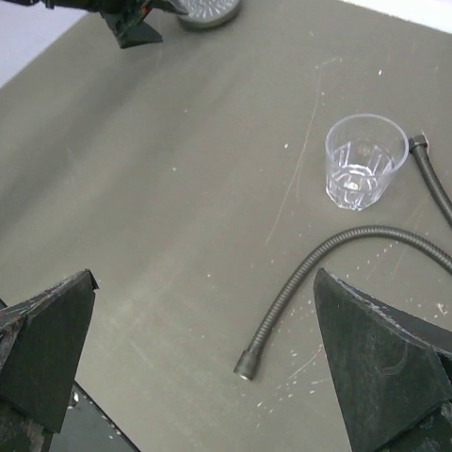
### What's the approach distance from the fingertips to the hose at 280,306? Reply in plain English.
Estimated 11.8 centimetres.

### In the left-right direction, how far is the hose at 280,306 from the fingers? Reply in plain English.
My estimate is 7.8 centimetres to the right.

